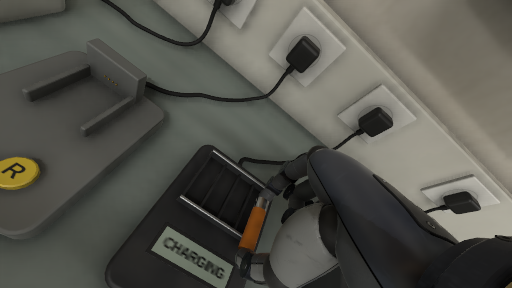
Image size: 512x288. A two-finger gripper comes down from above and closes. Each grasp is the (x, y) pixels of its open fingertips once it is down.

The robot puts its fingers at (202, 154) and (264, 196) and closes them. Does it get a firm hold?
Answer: Yes

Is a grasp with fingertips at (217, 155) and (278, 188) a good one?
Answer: No

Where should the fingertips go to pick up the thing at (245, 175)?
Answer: [[186, 167], [253, 212]]

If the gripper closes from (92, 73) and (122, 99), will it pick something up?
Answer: No

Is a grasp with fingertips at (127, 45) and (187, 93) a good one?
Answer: No

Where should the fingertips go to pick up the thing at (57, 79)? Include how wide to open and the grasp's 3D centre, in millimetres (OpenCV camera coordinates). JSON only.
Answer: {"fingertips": [[52, 66], [129, 119]], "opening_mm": 75, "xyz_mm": [-149, -46, 182]}

